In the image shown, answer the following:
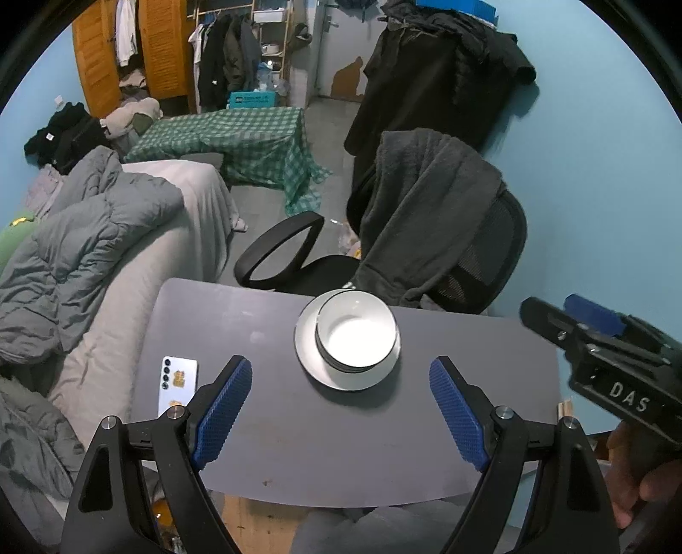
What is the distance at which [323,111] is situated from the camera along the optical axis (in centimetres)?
207.9

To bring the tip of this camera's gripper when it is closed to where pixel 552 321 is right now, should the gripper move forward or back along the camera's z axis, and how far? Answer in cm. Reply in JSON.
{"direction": "back", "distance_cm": 3.2}

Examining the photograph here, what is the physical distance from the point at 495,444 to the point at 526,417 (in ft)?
1.816

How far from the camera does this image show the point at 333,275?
2.432ft

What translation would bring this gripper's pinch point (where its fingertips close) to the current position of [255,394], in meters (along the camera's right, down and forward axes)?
(-0.135, 0.138, 0.251)

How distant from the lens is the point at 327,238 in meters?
1.372

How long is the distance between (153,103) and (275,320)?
1.923m

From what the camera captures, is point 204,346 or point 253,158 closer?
point 204,346

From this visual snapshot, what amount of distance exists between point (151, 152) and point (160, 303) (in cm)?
134.0

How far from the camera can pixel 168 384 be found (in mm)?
352

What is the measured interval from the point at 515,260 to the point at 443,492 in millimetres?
476

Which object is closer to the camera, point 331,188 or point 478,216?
point 478,216

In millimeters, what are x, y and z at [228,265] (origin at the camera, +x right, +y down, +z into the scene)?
(-554, -111, 1219)

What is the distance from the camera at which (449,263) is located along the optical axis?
1.900 feet

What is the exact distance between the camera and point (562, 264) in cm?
50.0

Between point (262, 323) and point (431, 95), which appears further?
point (431, 95)

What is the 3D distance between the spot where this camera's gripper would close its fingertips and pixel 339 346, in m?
0.205

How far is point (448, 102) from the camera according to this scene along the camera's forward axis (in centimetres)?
69.2

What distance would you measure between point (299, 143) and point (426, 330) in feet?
4.398

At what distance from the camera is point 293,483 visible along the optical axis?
0.321m

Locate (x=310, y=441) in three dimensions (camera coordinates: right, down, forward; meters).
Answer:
(-0.045, 0.243, 0.360)

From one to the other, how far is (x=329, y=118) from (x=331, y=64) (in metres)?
0.661

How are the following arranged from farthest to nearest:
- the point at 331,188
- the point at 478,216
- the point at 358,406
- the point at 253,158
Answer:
the point at 331,188 > the point at 253,158 > the point at 478,216 > the point at 358,406

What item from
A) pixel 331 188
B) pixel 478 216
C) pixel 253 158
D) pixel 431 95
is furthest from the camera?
pixel 331 188

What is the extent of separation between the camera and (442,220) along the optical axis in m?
0.535

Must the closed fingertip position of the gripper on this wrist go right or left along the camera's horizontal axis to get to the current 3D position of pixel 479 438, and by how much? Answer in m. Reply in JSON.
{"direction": "right", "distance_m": 0.045}

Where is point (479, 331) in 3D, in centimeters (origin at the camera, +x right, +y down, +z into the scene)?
(29.5, 9.3, 49.1)
